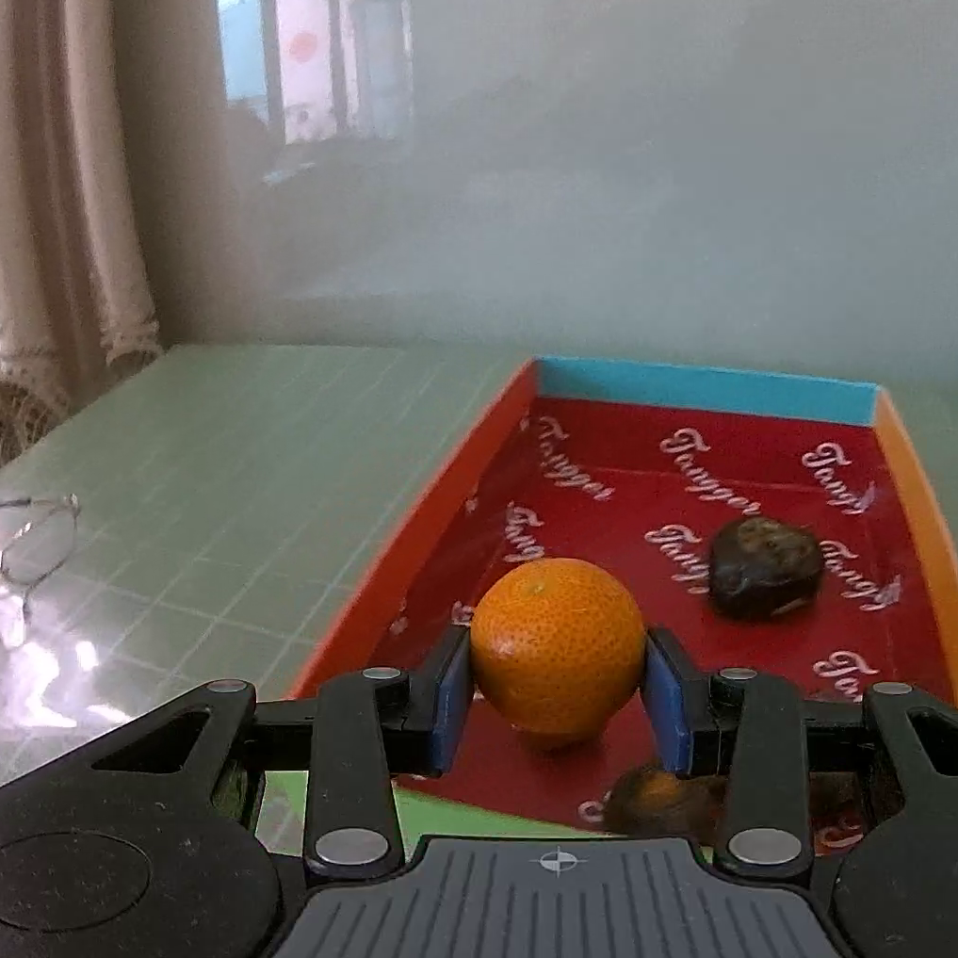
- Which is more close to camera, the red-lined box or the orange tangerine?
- the orange tangerine
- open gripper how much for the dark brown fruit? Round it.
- Something like 4 cm.
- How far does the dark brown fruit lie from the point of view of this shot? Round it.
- Its depth is about 25 cm.
